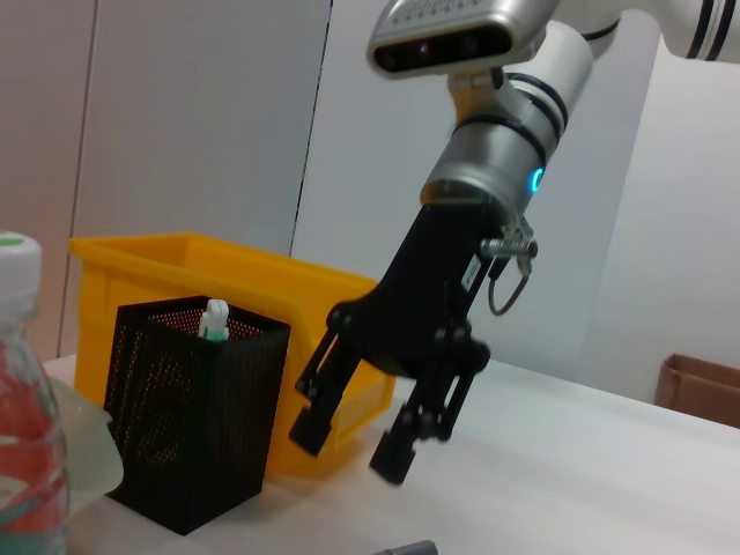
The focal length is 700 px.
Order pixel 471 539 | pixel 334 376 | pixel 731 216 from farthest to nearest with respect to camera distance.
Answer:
pixel 731 216, pixel 471 539, pixel 334 376

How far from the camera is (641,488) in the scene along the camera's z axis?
563mm

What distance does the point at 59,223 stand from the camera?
22.46 inches

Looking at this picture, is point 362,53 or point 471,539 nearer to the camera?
point 471,539

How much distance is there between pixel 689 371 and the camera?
2691mm

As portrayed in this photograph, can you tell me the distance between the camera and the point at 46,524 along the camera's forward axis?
0.629ft

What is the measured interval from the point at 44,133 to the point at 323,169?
443 millimetres

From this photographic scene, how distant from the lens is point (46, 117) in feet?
1.75

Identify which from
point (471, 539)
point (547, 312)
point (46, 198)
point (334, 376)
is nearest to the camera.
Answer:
point (334, 376)

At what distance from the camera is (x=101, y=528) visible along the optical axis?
1.232 feet

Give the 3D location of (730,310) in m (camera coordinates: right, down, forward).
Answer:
(1.374, 0.111, 2.659)

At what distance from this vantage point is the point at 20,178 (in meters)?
0.53

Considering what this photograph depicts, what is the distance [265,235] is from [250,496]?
496mm

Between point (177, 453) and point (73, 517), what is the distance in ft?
0.22

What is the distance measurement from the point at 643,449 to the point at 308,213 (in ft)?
1.67

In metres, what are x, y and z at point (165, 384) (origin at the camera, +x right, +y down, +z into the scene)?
(-0.105, 0.055, 0.378)

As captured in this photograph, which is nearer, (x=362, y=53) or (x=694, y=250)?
(x=362, y=53)

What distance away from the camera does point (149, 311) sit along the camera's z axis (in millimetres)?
410

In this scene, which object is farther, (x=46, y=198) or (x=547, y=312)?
(x=547, y=312)

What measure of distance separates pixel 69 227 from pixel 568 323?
1.882ft

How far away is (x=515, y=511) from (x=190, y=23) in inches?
20.04

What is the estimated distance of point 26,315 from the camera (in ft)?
0.61

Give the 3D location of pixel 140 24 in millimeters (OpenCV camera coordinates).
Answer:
(-188, -217, 602)
